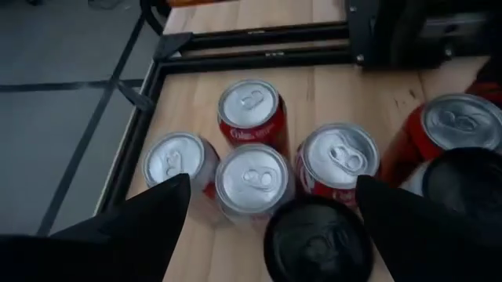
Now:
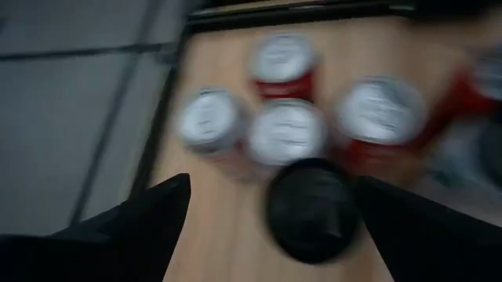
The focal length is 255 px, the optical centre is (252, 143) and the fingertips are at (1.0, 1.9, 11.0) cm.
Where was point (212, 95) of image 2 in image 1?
[181, 139]
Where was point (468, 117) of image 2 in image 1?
[420, 162]
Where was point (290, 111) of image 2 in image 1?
[257, 157]
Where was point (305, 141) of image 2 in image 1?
[271, 187]
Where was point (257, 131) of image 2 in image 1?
[226, 176]
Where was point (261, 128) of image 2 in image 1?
[230, 174]
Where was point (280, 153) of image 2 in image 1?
[248, 199]
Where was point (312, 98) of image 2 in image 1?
[277, 144]
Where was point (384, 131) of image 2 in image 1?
[345, 177]
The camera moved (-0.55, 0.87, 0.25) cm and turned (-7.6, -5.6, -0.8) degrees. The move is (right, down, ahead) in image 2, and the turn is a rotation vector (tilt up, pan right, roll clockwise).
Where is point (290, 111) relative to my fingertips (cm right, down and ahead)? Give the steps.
Match in image 1: (257, 157)
Lens distortion: small
Without the rotation = (257, 157) rotated by (7.6, 5.6, 0.8) degrees = (282, 123)
Shift in y = 123 - 111 = 12 px
Pixels from centre = 123 - 143 = -20 px
Depth = (focal length × move down - pixels from centre × move ahead) / shift = (255 × 0.87 - (-20) × 0.25) / 12 = (221.85 - (-5)) / 12 = 226.85 / 12 = 18.9 cm
Right of the camera = (x - centre x) × depth / focal length = (290 - 252) × 18.9 / 255 = 2.8 cm
Down from the camera = (y - centre y) × depth / focal length = (111 - 143) × 18.9 / 255 = -2.4 cm
From the fingertips = (right, down, depth) - fingertips = (2.8, -2.4, 18.9) - (1.0, 1.9, 11.0) = (1.8, -4.3, 7.9) cm
Between the fingers? no
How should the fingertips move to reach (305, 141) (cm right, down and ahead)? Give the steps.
Match in image 1: (271, 187)
Lens distortion: small
Without the rotation = (271, 187) rotated by (7.6, 5.6, 0.8) degrees = (296, 153)
Shift in y = 153 - 141 = 12 px
Pixels from centre = 153 - 143 = 10 px
Depth = (focal length × move down - pixels from centre × move ahead) / shift = (255 × 0.87 - 10 × 0.25) / 12 = (221.85 - 2.5) / 12 = 219.35 / 12 = 18.3 cm
Right of the camera = (x - centre x) × depth / focal length = (305 - 252) × 18.3 / 255 = 3.8 cm
Down from the camera = (y - centre y) × depth / focal length = (141 - 143) × 18.3 / 255 = -0.1 cm
From the fingertips = (right, down, depth) - fingertips = (3.8, -0.1, 18.3) - (1.0, 1.9, 11.0) = (2.8, -2.0, 7.3) cm
Between the fingers? no
